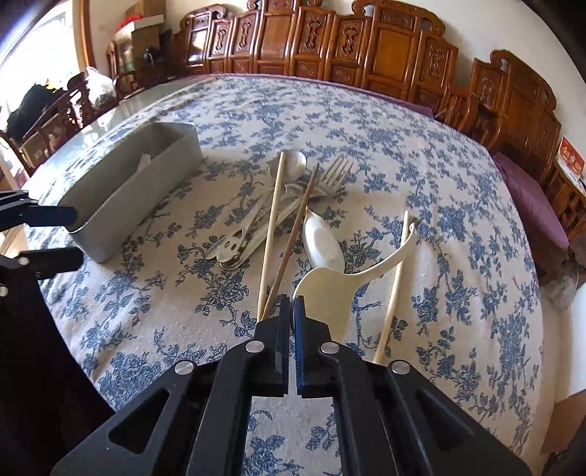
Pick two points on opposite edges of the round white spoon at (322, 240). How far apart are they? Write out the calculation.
Real size ~ 2.7 cm
Opposite edges: (304, 248), (334, 236)
Apparent size = sqrt((334 - 304)**2 + (248 - 236)**2) = 32 px
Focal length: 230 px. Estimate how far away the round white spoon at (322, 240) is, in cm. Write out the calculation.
Depth = focal length * real size / apparent size = 230 * 2.7 / 32 = 19.4 cm
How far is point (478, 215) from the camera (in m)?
0.250
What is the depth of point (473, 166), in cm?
34.3
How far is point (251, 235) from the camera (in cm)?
20.9
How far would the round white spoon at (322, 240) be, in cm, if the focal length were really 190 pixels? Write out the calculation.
Depth = focal length * real size / apparent size = 190 * 2.7 / 32 = 16.0 cm
